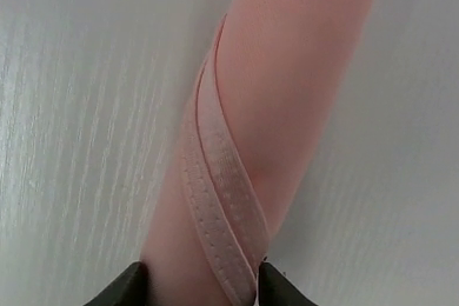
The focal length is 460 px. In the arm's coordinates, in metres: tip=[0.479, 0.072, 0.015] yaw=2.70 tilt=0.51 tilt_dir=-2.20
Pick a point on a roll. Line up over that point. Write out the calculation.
Roll: pixel (281, 90)
Where the gripper would land: (196, 247)
Gap right in the picture ≈ 0.020 m
Gap up in the picture ≈ 0.054 m
Picture right, in the arm's axes = (cos(yaw), sin(yaw)) = (cos(2.70), sin(2.70)) = (-0.904, 0.427)
Picture up, in the arm's axes = (-sin(yaw), cos(yaw)) = (-0.427, -0.904)
Move = gap right × picture right + gap up × picture up = 0.020 × (-0.904, 0.427) + 0.054 × (-0.427, -0.904) = (-0.041, -0.040) m
Goal = tip + move = (0.479, 0.072) + (-0.041, -0.040) = (0.438, 0.032) m
Distance to move = √((-0.041)² + (-0.040)²) = 0.057 m
Already lined up (within 0.02 m)? 0.057 ≥ 0.02, so no
